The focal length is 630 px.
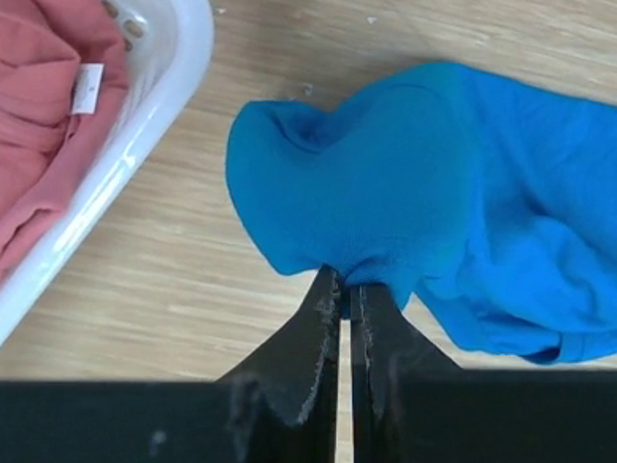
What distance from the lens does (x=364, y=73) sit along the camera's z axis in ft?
1.142

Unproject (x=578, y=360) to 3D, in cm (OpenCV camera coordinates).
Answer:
(16.7, 8.0, 37.6)

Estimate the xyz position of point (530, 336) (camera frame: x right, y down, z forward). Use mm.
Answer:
(133, 63, 366)

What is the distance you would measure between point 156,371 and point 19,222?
0.167 metres

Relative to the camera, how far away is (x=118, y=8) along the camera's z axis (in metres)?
0.333

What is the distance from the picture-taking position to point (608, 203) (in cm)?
35.0

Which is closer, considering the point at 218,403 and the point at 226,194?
the point at 218,403

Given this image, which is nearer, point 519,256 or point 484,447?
point 484,447

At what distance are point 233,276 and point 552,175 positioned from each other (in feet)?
0.654

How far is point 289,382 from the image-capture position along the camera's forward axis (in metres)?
0.083

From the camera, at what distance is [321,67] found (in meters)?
0.348

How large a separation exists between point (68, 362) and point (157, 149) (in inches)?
5.87

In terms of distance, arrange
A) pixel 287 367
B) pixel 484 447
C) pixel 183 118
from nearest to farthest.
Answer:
pixel 484 447 < pixel 287 367 < pixel 183 118

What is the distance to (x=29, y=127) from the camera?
31.8 cm

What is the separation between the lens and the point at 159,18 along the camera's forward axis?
0.975 ft

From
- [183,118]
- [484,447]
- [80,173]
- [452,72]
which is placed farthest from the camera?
[183,118]

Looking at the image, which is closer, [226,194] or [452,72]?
[452,72]

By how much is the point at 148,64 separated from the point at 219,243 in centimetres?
11.2

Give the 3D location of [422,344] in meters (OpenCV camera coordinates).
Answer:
(0.018, 0.018, 0.098)

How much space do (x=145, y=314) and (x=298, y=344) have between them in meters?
0.314

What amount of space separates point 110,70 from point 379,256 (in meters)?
0.230

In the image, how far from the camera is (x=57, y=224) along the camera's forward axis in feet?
0.871

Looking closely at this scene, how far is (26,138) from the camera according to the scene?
0.319 meters
